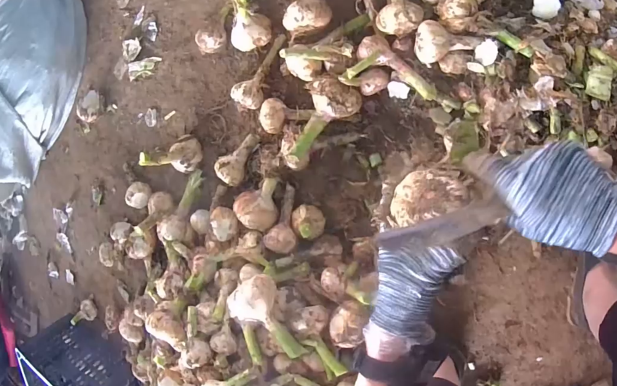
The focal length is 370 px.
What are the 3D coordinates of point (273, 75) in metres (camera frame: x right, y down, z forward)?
(-0.060, -0.178, 0.547)

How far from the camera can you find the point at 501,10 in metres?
0.403

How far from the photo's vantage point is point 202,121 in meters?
0.603

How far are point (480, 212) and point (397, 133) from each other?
0.259 m

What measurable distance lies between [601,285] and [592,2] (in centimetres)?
39.3

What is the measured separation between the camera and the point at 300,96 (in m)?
0.541

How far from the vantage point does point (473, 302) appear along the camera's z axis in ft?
1.629

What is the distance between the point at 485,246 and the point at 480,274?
43 millimetres

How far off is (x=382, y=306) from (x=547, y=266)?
1.050 ft

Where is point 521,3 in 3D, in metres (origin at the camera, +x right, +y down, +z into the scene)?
(0.275, -0.280, 0.406)

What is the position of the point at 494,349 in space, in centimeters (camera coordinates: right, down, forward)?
(28.8, 25.1, 49.4)

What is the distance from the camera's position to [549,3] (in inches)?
14.68

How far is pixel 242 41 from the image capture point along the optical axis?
51.3 centimetres

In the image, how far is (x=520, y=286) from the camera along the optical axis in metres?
0.468

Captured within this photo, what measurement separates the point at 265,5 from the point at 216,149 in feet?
0.797

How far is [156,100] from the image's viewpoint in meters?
0.636

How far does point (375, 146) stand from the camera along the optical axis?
50.4 centimetres

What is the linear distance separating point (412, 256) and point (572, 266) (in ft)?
1.128
